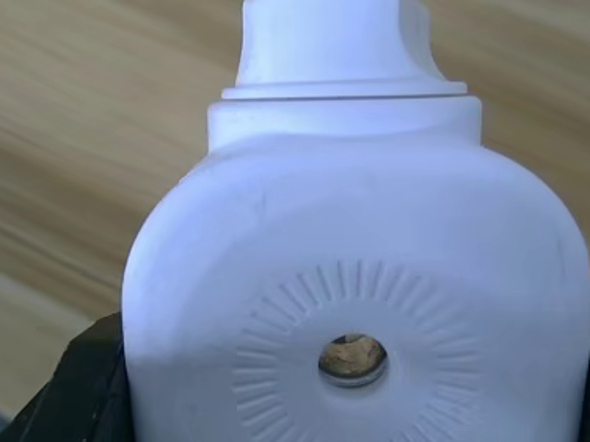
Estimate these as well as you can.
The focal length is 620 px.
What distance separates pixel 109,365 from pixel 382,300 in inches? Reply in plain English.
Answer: Around 1.4 inches, point to point.
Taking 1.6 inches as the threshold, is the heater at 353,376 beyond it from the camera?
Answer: Yes.
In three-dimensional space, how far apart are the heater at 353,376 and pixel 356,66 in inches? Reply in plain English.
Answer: That's roughly 1.5 inches.
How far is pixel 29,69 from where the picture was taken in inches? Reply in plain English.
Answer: Estimated at 8.4 inches.
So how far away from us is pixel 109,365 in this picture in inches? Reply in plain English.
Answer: Depth: 2.9 inches.
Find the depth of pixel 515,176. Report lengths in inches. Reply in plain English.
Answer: It's 2.8 inches away.
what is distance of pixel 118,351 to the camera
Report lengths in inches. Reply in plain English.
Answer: Roughly 3.1 inches from the viewpoint.
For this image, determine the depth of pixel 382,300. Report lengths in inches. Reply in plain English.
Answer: About 2.8 inches.
